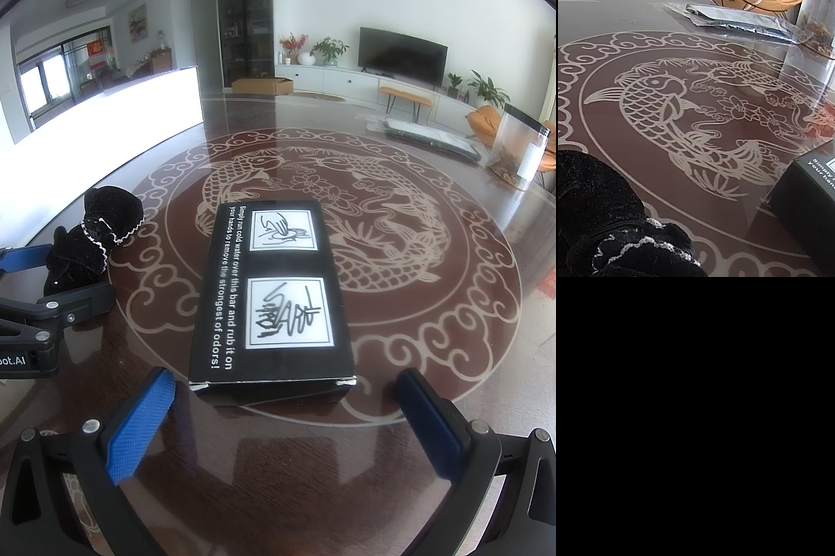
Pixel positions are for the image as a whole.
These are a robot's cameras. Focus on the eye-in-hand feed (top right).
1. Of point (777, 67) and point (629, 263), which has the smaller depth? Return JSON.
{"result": "point (629, 263)"}
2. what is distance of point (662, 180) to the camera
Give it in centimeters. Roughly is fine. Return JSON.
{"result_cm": 16}
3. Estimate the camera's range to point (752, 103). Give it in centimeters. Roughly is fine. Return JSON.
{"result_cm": 26}
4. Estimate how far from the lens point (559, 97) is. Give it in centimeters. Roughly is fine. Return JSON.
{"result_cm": 20}
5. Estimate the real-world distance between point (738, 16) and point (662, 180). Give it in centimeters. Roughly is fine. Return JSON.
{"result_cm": 37}
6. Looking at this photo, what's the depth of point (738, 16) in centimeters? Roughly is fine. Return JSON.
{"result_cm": 46}
